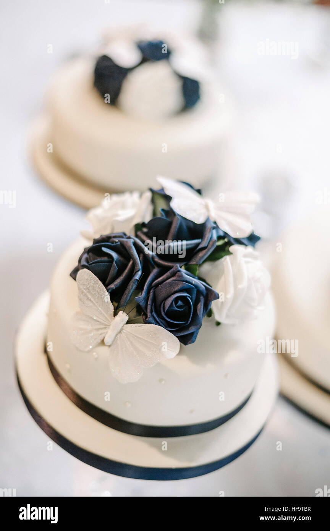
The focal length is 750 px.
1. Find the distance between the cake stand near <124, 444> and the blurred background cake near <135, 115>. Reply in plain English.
Approximately 44.7 centimetres.
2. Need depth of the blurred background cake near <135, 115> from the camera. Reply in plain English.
Looks like 96.5 centimetres.
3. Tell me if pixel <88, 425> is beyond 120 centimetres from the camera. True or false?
False.
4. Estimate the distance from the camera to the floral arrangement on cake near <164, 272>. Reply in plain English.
The floral arrangement on cake near <164, 272> sits about 65.3 centimetres away.
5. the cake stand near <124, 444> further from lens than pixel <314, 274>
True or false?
False.
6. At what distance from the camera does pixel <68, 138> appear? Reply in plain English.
It's 96.8 centimetres away.
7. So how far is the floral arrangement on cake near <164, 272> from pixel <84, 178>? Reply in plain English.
Around 37.9 centimetres.
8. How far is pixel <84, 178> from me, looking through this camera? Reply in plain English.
Its depth is about 99.6 centimetres.
